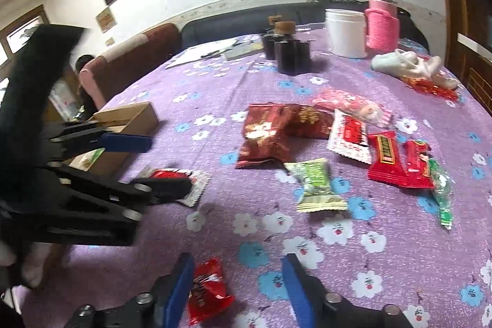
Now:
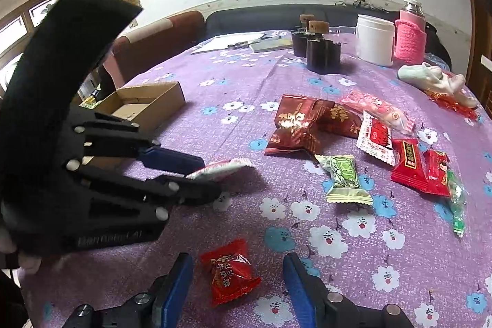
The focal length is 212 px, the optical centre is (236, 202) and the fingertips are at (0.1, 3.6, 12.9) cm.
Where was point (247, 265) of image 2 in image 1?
[221, 284]
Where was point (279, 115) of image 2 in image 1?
[245, 127]
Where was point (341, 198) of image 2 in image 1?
[312, 206]
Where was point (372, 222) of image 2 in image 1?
[349, 226]
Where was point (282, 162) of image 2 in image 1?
[253, 174]
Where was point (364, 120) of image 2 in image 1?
[336, 119]
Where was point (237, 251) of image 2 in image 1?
[211, 271]
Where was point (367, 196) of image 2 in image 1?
[340, 201]
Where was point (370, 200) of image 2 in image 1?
[344, 204]
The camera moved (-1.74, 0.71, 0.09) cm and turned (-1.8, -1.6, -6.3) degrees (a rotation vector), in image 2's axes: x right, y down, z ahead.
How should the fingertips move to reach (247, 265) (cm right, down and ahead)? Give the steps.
Match in image 1: (221, 284)
Lens distortion: too large to triangulate
Depth by eye ≈ 11.5 cm
Right of the camera = (x - centre x) · depth / focal length = (247 - 236) · 11.5 / 212 = 0.6 cm
Down from the camera = (y - centre y) · depth / focal length = (265 - 202) · 11.5 / 212 = 3.4 cm
From the fingertips = (right, down, depth) - fingertips = (0.6, 3.4, 11.5) - (0.1, 3.6, 12.9) = (0.5, -0.2, -1.4) cm
Is that point where the fingertips would close? yes
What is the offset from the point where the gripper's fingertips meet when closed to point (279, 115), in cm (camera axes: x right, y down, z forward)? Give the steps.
Match in image 1: (245, 127)
Lens distortion: too large to triangulate
Depth by eye ≈ 17.3 cm
Right of the camera ≈ 3.8 cm
Down from the camera ≈ -7.7 cm
From the fingertips = (right, down, depth) - fingertips = (3.8, -7.7, 17.3) - (0.1, 3.6, 12.9) = (3.7, -11.3, 4.4) cm
Is that point where the fingertips would close? no
